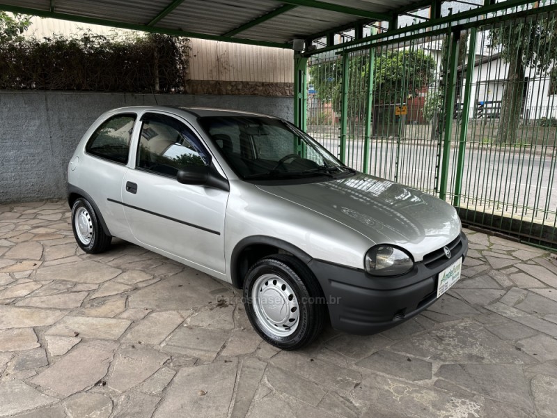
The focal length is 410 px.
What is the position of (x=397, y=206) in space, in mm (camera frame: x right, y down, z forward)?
(913, -19, 3137)

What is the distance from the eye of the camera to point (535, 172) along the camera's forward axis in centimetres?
557

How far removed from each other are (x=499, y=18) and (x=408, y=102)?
169 cm

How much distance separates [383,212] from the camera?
2947mm

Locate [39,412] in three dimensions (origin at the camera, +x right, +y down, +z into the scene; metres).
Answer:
(-1.37, 1.16, 2.34)

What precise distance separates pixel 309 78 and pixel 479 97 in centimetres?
383

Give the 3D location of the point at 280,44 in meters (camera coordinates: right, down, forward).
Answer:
(0.04, -3.42, 8.50)

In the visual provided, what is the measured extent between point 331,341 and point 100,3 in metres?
5.92

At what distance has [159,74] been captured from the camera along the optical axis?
812 cm

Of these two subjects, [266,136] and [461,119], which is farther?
[461,119]

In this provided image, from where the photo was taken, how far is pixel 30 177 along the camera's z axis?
7.49 m

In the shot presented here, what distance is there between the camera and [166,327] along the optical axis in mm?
3258

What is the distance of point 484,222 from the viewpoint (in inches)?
233

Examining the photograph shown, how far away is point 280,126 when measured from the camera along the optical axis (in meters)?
4.13

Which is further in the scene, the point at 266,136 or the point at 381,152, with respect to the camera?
the point at 381,152

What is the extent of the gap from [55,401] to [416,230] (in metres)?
2.51

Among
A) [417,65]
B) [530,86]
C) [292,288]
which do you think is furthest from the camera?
[417,65]

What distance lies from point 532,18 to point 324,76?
12.7 feet

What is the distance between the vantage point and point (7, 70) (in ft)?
22.8

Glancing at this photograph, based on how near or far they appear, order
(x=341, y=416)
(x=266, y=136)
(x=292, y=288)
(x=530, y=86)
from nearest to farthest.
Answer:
(x=341, y=416)
(x=292, y=288)
(x=266, y=136)
(x=530, y=86)

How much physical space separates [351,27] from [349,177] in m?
4.54

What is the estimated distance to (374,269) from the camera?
98.5 inches
